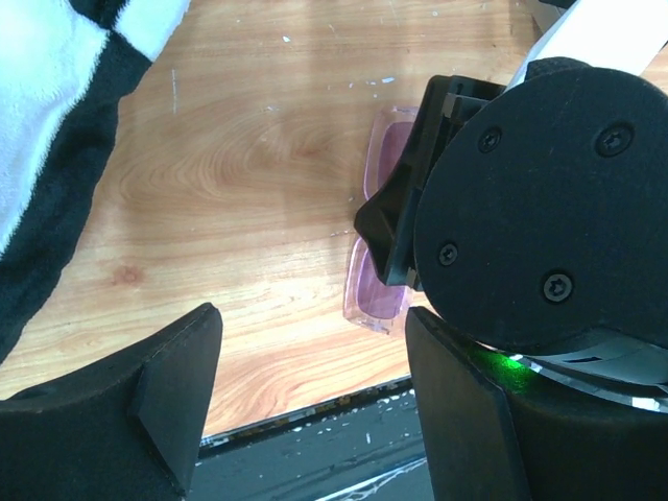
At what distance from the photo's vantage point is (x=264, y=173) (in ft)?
0.88

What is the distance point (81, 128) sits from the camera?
16.7 cm

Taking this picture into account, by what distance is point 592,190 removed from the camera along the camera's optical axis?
7.8cm

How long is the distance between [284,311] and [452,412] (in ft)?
0.65

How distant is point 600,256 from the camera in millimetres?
75

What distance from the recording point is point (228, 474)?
0.29m

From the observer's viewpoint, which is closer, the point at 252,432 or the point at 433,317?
the point at 433,317

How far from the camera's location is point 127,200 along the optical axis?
24.0cm

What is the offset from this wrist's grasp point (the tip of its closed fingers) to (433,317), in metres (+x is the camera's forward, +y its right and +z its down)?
(-0.018, 0.036, -0.001)

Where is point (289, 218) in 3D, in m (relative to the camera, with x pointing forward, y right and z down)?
(0.280, -0.028, -0.020)

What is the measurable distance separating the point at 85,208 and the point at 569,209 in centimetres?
17.5

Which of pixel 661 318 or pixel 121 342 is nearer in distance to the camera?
pixel 661 318

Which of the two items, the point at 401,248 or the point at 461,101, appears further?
the point at 401,248

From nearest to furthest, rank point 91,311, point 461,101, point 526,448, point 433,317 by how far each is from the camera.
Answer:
point 526,448
point 433,317
point 461,101
point 91,311

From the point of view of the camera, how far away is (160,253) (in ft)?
0.83

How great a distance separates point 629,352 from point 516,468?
0.04 m

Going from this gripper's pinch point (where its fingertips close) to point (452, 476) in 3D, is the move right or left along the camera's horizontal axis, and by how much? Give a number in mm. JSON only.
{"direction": "right", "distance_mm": 34}

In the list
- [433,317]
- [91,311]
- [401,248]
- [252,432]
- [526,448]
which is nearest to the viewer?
[526,448]

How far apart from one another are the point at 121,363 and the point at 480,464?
0.241 ft

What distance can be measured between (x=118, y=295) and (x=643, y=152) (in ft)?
0.81

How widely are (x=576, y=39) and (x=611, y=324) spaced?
5.94 inches

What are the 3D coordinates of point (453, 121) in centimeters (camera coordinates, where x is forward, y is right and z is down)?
(18.2, 4.7, -5.1)

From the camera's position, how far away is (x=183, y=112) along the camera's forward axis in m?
0.24

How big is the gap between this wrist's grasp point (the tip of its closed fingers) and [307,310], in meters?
0.15

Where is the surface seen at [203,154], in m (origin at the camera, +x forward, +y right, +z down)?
(0.251, -0.074, -0.054)

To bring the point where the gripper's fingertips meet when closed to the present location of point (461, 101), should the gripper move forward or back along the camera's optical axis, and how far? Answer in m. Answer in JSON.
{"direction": "forward", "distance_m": 0.029}

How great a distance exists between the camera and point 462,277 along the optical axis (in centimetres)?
9.6
